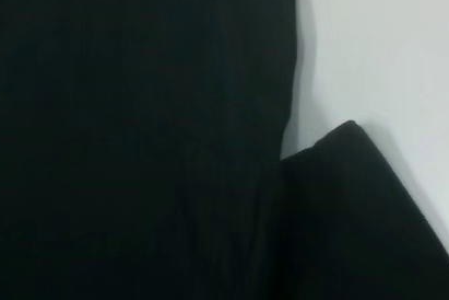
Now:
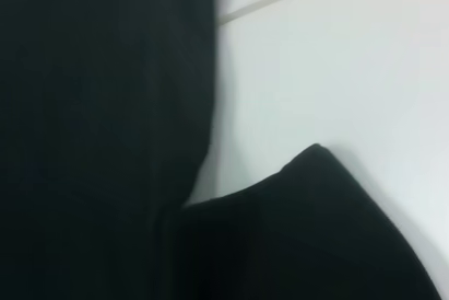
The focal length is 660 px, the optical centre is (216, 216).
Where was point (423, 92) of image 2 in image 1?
out of view
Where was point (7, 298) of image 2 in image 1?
[73, 249]
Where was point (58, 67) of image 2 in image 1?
[121, 9]
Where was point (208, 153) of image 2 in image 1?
[287, 111]
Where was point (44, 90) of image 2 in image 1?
[106, 34]
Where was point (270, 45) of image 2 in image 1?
out of view
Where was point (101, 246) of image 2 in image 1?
[172, 203]
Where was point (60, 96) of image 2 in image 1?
[124, 42]
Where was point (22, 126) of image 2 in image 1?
[84, 71]
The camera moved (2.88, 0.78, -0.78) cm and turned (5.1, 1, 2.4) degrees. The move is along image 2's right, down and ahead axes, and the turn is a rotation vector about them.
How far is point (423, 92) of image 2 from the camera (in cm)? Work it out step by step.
Match in image 1: out of view, so can't triangulate
Depth by eye: about 26.6 cm
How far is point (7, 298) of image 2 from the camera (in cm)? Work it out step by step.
Match in image 1: (73, 249)
Lens distortion: small
Without the rotation = (73, 249) rotated by (-5.1, -1, -2.4) degrees = (62, 315)
Parallax in x = 62 - 7 = 55 px
Pixels from centre = 62 - 216 = -154 px
Depth = (focal length * move right - pixels from centre * move ahead) / parallax = (660 * 2.88 - (-154) * (-0.78)) / 55 = (1900.8 - 120.12) / 55 = 1780.68 / 55 = 32.4 cm
